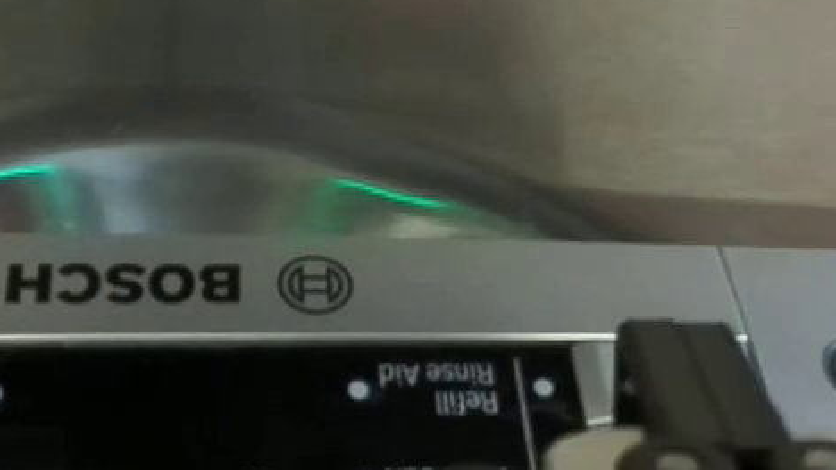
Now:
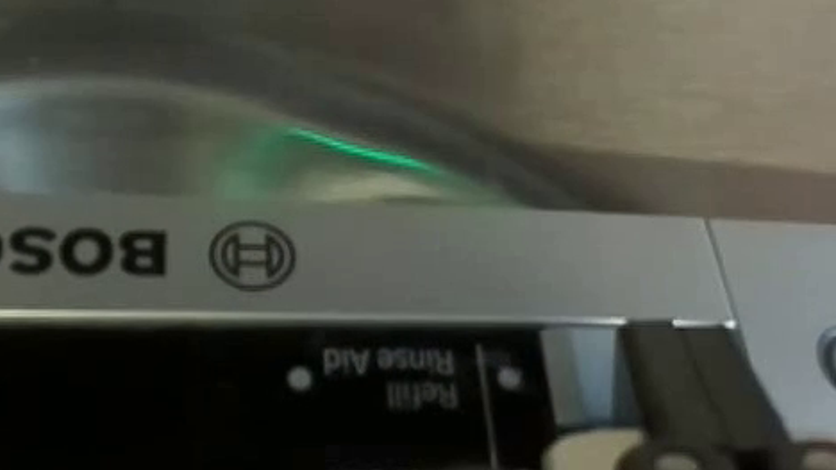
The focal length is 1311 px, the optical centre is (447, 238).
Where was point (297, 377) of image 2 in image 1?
[356, 388]
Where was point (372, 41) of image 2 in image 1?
[416, 102]
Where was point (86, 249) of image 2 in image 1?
[171, 281]
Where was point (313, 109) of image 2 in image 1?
[365, 163]
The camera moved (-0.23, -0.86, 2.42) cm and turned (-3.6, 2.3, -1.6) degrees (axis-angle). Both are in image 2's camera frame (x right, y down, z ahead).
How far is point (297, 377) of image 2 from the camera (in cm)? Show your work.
Match in image 1: (356, 388)
Lens distortion: small
Corrected for the turn = (356, 388) rotated by (3.6, -2.3, 1.6) degrees = (301, 302)
Shift in y = 302 − 377 = -75 px
Pixels from centre = 302 − 238 = 64 px
Depth = (focal length × move down − pixels from centre × move ahead) / shift = (1311 × (-0.86) − 64 × 2.42) / (-75) = (-1127.46 − 154.88) / (-75) = -1282.34 / (-75) = 17.1 cm
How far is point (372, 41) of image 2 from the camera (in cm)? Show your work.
Match in image 1: (416, 102)
Lens distortion: small
Corrected for the turn = (416, 102) rotated by (3.6, -2.3, 1.6) degrees = (368, 16)
Shift in y = 16 − 41 = -25 px
Pixels from centre = 16 − 238 = -222 px
Depth = (focal length × move down − pixels from centre × move ahead) / shift = (1311 × (-0.86) − (-222) × 2.42) / (-25) = (-1127.46 − (-537.24)) / (-25) = -590.22 / (-25) = 23.6 cm
